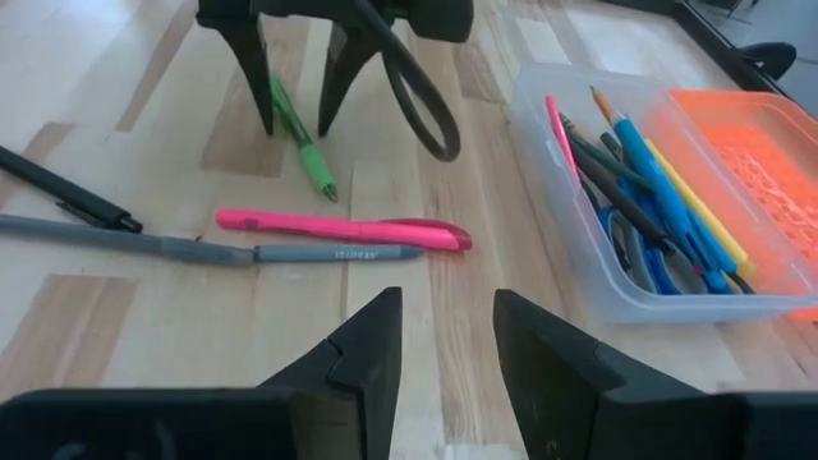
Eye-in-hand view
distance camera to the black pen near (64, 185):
20.5 cm
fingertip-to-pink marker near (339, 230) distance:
12.6 cm
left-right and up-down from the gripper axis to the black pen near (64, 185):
left by 18.3 cm, then up by 0.6 cm
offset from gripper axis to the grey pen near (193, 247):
left by 11.5 cm, then down by 2.1 cm
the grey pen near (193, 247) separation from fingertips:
14.8 cm
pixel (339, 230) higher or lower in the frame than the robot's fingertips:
higher
